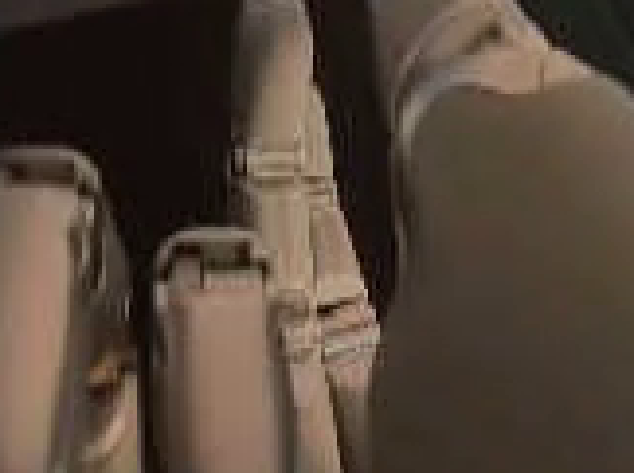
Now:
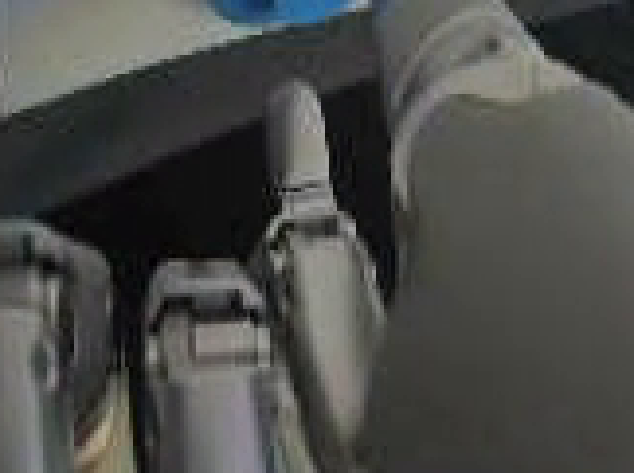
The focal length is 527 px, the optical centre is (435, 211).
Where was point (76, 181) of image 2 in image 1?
[15, 8]
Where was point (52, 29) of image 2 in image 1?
out of view
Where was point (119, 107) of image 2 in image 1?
out of view
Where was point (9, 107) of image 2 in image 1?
out of view
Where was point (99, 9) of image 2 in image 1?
out of view
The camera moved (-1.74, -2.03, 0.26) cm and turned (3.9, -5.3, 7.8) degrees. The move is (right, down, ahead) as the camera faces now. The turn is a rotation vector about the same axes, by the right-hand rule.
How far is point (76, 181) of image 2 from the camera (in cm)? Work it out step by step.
Match in image 1: (15, 8)
Lens distortion: too large to triangulate
Depth ≈ 17.1 cm
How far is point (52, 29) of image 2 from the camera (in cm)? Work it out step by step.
Match in image 1: out of view, so can't triangulate
Depth ≈ 10.7 cm
